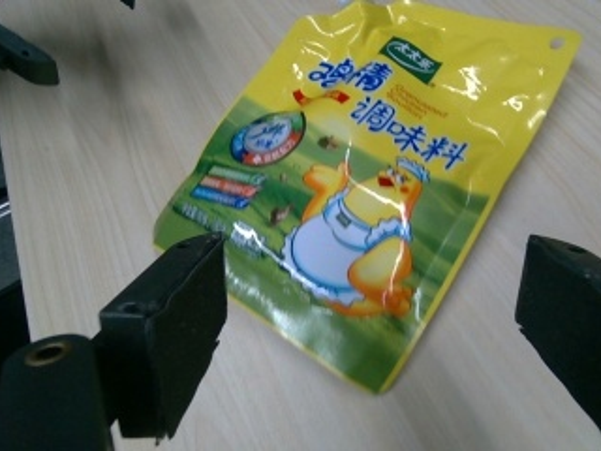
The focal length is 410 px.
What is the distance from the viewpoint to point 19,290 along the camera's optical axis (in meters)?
0.35

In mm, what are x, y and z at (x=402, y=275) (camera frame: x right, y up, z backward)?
(44, -21, -171)

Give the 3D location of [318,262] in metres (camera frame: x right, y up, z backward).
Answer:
(0.008, -0.016, -0.176)

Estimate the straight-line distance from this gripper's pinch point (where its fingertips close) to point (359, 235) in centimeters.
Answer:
6.6

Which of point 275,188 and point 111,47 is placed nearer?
point 275,188

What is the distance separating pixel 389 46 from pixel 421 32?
0.083 ft

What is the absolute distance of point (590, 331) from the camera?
7.0cm

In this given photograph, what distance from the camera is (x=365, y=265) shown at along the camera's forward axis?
0.17 m

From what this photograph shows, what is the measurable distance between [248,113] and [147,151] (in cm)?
7.2

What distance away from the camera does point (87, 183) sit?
257mm

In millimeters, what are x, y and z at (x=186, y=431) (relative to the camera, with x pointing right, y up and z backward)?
(-49, -89, -180)

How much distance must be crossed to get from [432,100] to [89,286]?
0.675ft

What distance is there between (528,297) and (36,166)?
292 mm

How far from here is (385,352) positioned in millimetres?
165

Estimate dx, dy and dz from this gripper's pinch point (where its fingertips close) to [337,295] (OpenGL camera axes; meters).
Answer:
(-0.002, -0.023, -0.059)

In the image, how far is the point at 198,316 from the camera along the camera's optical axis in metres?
0.08

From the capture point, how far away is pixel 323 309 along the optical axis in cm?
17.1

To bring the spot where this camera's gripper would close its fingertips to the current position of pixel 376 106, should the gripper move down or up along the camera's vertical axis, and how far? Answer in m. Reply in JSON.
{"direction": "up", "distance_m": 0.067}

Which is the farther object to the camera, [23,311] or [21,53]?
[23,311]

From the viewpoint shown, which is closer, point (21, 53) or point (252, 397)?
point (252, 397)

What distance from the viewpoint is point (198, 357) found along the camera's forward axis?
8.2cm

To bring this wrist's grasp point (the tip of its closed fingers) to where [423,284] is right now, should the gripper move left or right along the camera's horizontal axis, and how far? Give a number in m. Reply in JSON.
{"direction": "right", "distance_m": 0.035}

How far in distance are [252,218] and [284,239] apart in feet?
0.07

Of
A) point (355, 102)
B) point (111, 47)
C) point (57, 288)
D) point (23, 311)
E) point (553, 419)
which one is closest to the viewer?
point (553, 419)

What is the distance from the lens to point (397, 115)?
201 mm

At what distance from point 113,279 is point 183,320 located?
0.17 m

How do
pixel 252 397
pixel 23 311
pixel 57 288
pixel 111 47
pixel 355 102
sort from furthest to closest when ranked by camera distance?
pixel 23 311 → pixel 111 47 → pixel 57 288 → pixel 355 102 → pixel 252 397
